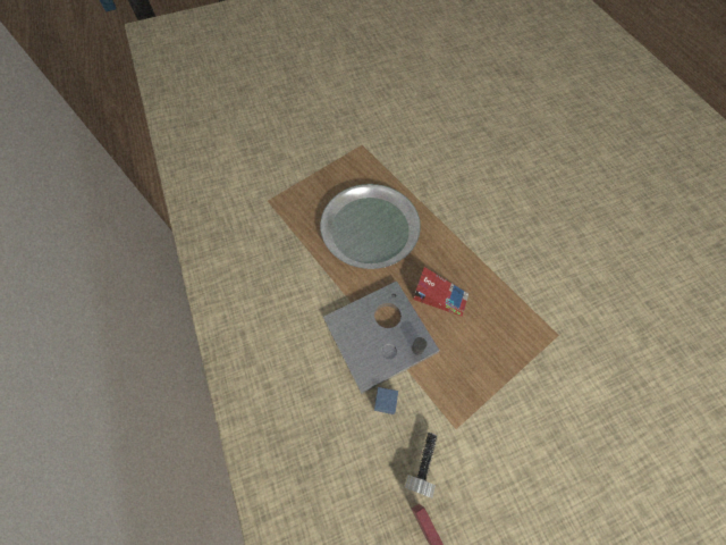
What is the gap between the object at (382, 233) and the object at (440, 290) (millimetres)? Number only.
39
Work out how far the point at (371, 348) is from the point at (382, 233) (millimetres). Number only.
211
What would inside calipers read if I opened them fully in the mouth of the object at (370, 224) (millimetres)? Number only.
172
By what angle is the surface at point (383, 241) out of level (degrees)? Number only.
0
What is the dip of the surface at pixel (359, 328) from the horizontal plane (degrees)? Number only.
0
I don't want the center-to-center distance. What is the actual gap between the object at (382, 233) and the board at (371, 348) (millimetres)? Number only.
28
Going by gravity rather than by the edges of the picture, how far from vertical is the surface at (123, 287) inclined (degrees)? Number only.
0
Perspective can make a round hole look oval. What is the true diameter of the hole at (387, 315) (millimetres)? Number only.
43
